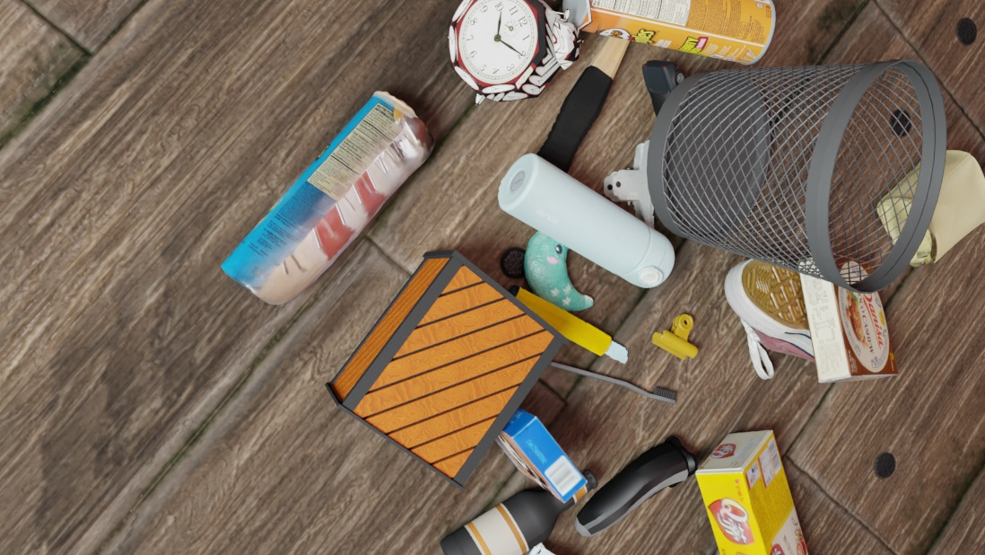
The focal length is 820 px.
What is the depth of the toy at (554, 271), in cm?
90.8
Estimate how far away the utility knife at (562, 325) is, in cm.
91.3
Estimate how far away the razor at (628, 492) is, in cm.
94.9
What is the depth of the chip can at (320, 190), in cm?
79.7
